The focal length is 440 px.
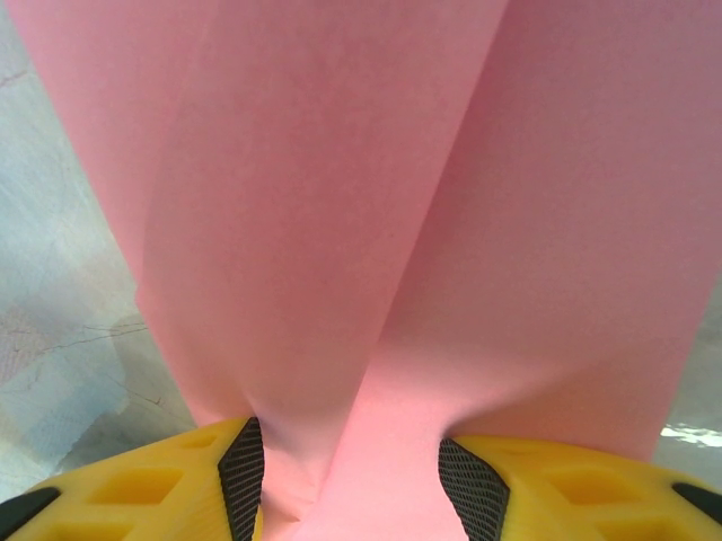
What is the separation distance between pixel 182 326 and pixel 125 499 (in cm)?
2.8

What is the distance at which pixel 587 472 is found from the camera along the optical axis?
0.222 feet

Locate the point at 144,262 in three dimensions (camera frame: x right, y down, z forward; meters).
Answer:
(-0.034, -0.002, 0.072)

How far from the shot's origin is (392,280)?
0.204 ft

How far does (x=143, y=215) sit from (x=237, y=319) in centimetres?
2.1

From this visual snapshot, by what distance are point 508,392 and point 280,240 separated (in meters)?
0.042

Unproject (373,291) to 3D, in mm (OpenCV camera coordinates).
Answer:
(3, 3, 64)

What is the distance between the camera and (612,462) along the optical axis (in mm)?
67

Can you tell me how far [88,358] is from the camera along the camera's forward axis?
9.5 centimetres

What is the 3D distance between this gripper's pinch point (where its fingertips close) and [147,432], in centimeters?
5.4

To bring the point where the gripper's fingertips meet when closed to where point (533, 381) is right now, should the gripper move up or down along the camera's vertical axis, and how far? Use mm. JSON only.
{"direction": "up", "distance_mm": 18}

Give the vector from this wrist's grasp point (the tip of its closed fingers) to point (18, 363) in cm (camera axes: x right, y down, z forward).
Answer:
(-8.5, -1.3, 1.5)

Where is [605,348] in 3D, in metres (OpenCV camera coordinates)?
(0.035, 0.011, 0.062)

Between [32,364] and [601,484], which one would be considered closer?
[601,484]

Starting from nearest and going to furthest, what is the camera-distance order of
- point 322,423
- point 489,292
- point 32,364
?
point 489,292, point 322,423, point 32,364

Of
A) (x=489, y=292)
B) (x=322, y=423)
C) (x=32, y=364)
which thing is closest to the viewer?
(x=489, y=292)

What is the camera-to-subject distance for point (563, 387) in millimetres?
67

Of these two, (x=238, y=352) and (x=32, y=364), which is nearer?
(x=238, y=352)

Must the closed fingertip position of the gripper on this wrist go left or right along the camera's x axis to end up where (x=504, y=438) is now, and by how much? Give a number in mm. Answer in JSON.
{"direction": "right", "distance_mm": 25}

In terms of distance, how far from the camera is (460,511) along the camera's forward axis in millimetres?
81

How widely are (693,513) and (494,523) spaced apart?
0.091 feet

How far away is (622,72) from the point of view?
0.044 metres

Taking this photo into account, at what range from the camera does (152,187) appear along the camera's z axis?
2.47 inches

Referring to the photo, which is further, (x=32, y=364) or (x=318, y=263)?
(x=32, y=364)

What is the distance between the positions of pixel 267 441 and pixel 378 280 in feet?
0.158

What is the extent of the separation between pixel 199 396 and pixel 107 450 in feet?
0.178

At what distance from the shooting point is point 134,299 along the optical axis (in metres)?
0.078
